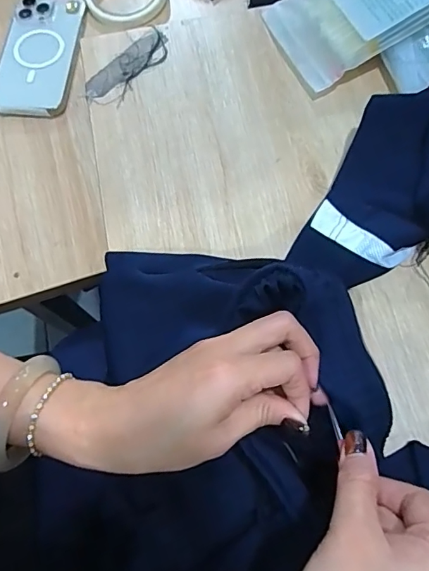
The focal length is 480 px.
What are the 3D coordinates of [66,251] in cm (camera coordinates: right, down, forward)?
(-13.9, -3.2, 45.2)

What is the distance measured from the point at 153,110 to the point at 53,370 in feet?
0.86

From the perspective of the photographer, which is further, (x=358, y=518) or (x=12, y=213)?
(x=12, y=213)

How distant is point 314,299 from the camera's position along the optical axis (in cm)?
32.8

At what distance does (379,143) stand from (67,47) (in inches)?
13.95

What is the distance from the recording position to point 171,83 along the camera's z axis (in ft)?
1.49

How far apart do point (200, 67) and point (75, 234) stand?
0.666 ft

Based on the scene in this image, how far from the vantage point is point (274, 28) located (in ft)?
1.49

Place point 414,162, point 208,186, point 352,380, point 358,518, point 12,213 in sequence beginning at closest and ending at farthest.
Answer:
point 358,518, point 352,380, point 414,162, point 208,186, point 12,213

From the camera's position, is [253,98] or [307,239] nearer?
[307,239]

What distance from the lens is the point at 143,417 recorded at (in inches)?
10.69

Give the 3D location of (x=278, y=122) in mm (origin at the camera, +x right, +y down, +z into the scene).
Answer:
(60, -154, 443)

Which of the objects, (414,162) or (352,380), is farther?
(414,162)

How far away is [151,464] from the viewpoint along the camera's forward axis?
0.925 feet

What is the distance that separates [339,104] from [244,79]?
3.73 inches

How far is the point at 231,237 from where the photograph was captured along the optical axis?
1.338ft

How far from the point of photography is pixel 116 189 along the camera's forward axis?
0.43 metres

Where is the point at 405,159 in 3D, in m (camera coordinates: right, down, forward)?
(0.156, -0.102, 0.383)

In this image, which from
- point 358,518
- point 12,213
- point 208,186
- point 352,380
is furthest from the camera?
point 12,213

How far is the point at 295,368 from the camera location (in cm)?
27.7

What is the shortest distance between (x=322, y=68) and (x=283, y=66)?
45mm

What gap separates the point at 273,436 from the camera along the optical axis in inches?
12.90

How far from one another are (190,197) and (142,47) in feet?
0.58
